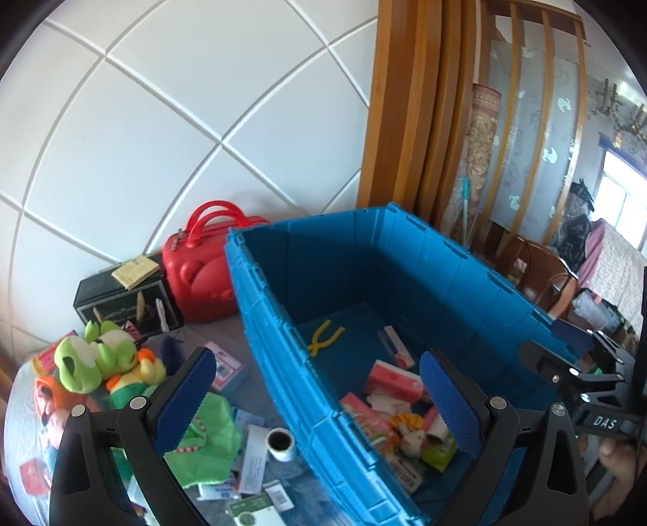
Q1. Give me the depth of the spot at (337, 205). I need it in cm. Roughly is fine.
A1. About 85 cm.

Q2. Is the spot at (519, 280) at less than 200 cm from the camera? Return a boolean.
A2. True

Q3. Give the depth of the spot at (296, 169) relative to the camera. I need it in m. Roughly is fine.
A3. About 0.69 m.

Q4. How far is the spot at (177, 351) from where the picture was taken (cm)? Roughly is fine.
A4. About 47 cm.

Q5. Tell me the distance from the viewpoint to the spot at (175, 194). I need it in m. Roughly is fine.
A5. About 0.53 m.

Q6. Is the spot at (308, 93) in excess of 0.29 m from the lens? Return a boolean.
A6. True

